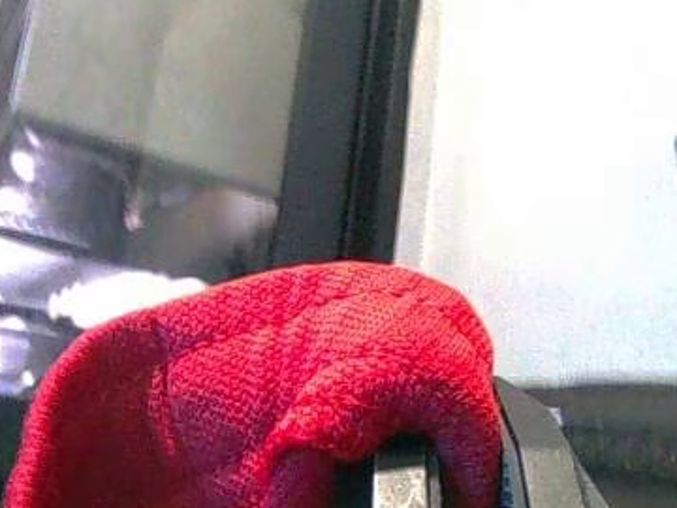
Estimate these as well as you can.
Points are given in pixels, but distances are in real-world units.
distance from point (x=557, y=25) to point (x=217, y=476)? Around 63.1 cm
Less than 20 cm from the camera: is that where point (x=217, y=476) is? Yes
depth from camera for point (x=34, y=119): Around 65.2 cm
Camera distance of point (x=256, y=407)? Around 9.2 cm
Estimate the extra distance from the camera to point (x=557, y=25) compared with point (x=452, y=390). Around 57.2 cm
